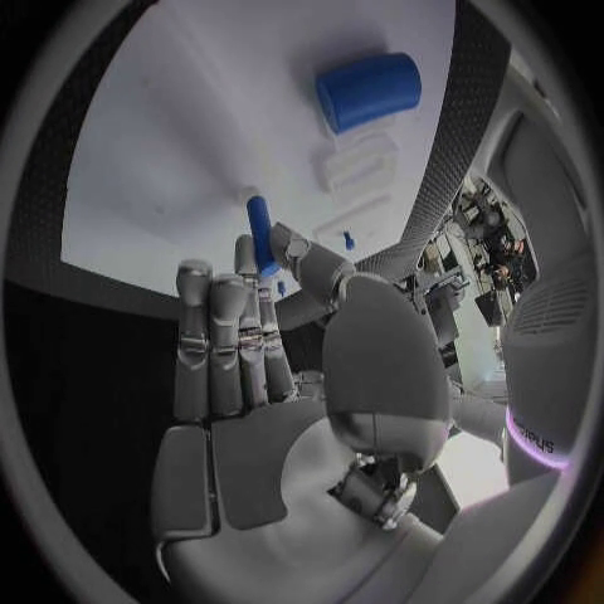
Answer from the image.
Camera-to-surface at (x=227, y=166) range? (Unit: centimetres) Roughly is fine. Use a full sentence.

The picture puts the surface at (x=227, y=166) at a depth of 10 centimetres.

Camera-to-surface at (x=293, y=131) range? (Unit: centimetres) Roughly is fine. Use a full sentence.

The picture puts the surface at (x=293, y=131) at a depth of 10 centimetres.

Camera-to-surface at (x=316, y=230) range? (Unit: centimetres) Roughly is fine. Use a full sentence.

The picture puts the surface at (x=316, y=230) at a depth of 21 centimetres.

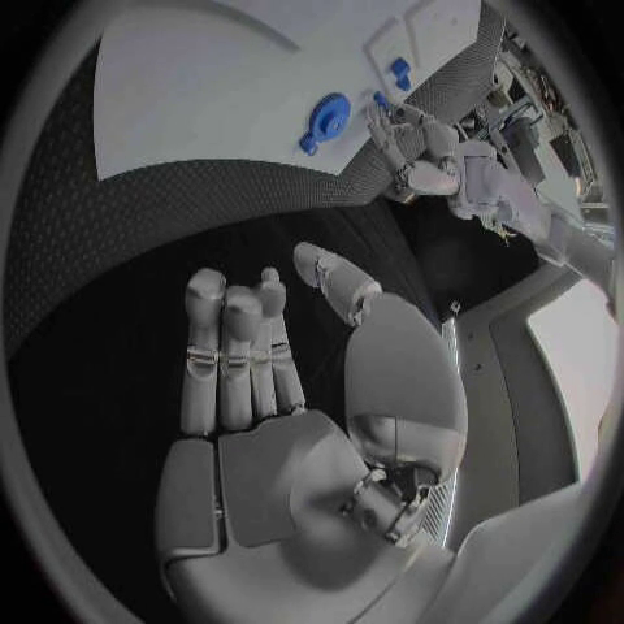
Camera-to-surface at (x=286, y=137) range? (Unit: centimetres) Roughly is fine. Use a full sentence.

The picture puts the surface at (x=286, y=137) at a depth of 18 centimetres.

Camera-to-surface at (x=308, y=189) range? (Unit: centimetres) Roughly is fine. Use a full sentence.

The picture puts the surface at (x=308, y=189) at a depth of 33 centimetres.

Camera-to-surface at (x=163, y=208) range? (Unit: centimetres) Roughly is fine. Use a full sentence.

The picture puts the surface at (x=163, y=208) at a depth of 14 centimetres.

